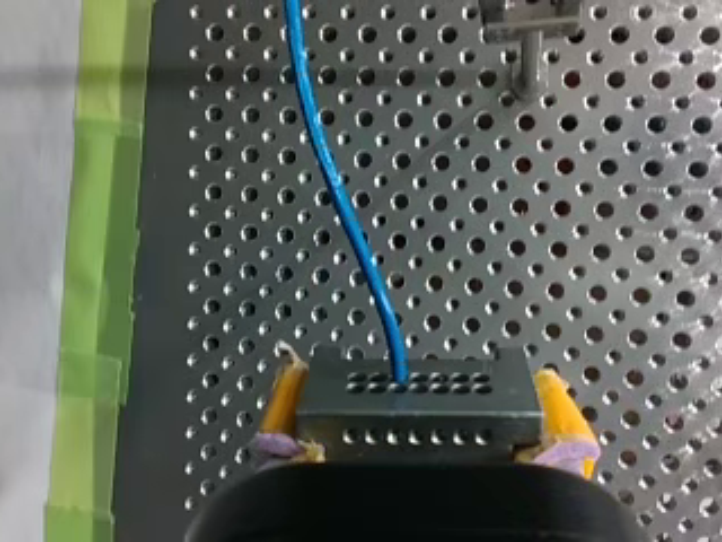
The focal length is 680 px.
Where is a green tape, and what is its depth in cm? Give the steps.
Position in the image: (113, 28)
Edges: (65, 268), (131, 273)
Size in the image = sqrt((131 - 65)**2 + (273 - 268)**2) = 66 px
True size ~ 3.7 cm
Distance from the camera = focal length * true size / size in the image = 680 * 3.7 / 66 = 38.1 cm
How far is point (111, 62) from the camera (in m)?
0.354
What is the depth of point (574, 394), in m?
0.337
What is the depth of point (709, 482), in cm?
32.4
